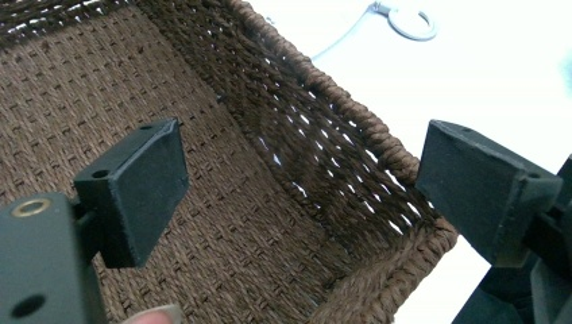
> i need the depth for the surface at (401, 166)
~118 mm
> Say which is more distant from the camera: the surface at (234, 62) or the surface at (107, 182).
the surface at (234, 62)
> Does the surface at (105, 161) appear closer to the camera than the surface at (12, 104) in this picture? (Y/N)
Y
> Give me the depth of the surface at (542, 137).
~292 mm
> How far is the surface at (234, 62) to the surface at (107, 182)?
~157 mm
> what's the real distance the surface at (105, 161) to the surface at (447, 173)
~91 mm
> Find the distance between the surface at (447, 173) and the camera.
~84 mm
